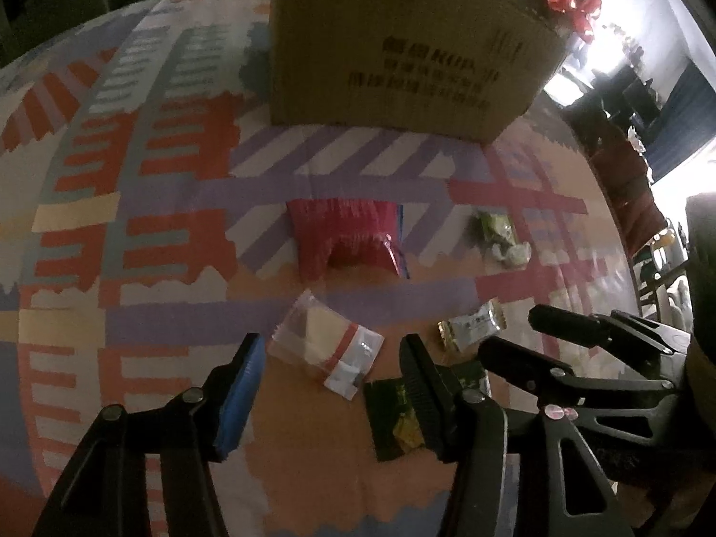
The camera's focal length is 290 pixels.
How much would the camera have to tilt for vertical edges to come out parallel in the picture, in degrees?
65 degrees.
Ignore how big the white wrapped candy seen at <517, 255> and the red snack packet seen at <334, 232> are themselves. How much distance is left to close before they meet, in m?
0.092 meters.
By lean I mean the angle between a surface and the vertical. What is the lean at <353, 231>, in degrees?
84 degrees.
